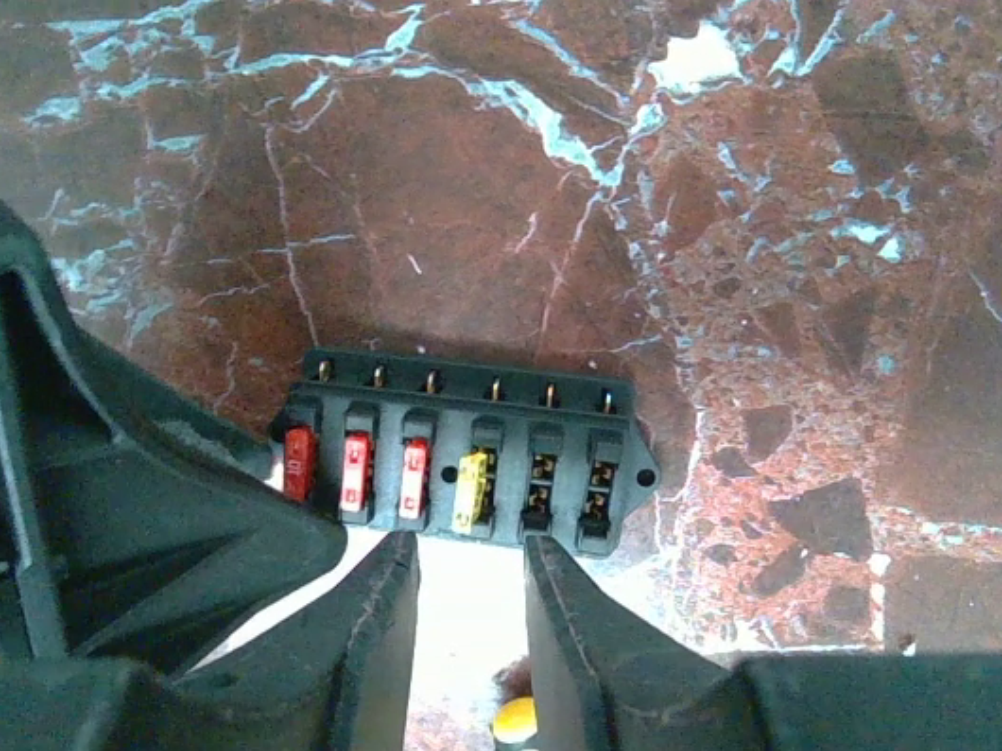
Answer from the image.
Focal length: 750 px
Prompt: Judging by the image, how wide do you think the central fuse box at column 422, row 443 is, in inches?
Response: 1.9 inches

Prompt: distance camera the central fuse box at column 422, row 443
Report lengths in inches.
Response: 7.7 inches

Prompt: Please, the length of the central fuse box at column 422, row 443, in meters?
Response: 0.108 meters

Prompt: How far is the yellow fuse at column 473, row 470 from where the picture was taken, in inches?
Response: 7.8 inches

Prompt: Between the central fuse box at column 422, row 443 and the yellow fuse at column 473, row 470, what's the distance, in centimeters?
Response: 1.5 centimeters

